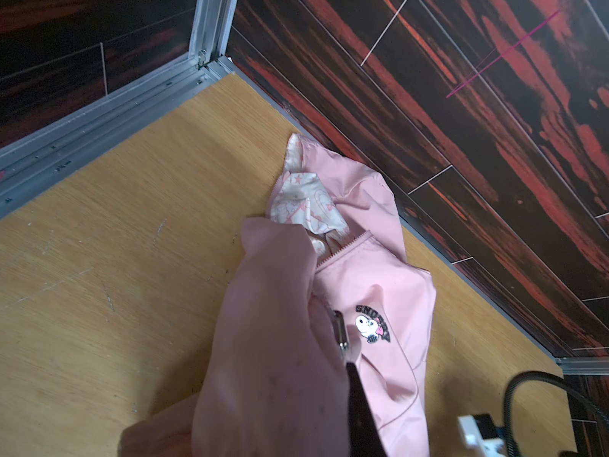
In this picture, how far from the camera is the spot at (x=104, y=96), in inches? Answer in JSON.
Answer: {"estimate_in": 16.0}
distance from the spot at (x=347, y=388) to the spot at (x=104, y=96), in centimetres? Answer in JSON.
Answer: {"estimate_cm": 49.6}
